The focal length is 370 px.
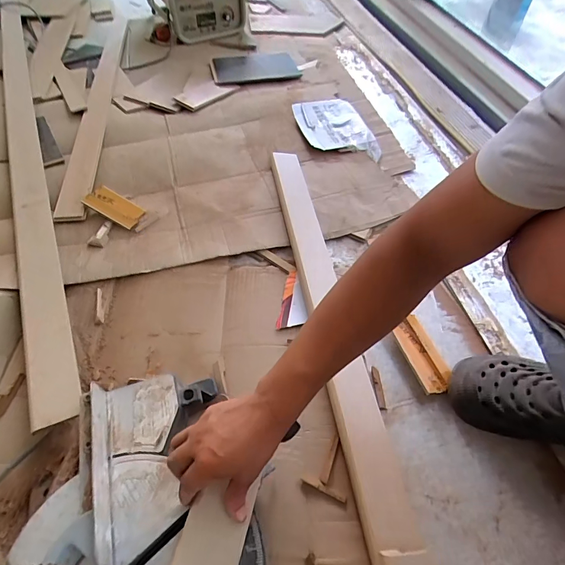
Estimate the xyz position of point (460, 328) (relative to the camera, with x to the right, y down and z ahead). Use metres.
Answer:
(0.316, 0.081, 0.656)

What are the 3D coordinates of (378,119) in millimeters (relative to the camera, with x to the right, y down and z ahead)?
(251, -425, 964)

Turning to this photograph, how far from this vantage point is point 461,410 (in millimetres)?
558

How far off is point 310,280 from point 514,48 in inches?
52.17

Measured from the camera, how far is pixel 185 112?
986mm

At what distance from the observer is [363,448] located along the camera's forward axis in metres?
0.53

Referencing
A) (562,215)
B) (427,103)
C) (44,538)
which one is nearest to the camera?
(562,215)

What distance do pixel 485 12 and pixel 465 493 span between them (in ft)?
4.61

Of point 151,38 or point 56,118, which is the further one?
point 151,38

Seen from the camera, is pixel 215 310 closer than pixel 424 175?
Yes

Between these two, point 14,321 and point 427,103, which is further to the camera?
point 427,103

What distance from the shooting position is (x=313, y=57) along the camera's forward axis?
1068mm

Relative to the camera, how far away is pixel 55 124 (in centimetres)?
91.3

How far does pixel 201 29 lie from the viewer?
1.24 m

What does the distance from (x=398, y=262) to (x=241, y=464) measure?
26.2 cm

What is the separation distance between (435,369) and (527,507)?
0.689ft

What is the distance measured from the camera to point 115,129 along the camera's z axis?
3.092 ft

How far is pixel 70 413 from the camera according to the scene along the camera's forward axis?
1.668ft

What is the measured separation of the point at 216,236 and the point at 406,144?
517 millimetres

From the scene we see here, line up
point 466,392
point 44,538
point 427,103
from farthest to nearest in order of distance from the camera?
point 427,103 > point 466,392 > point 44,538

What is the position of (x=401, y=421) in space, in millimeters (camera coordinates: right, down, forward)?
(183, 215, 569)

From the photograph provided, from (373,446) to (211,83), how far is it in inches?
41.18

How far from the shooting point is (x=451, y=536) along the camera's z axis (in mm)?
480
